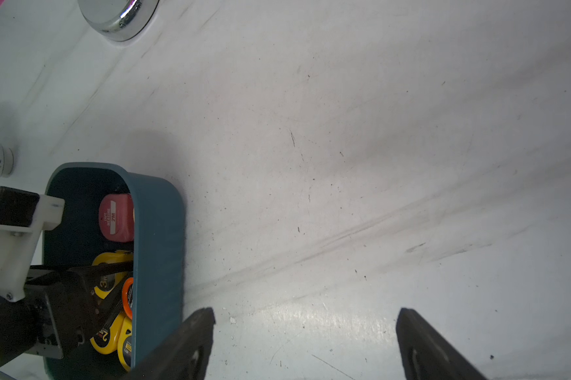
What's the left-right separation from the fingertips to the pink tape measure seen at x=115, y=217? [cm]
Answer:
24.3 cm to the left
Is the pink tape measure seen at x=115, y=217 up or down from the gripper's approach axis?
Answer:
down
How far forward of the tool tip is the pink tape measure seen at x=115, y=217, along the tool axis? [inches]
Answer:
6.8 in
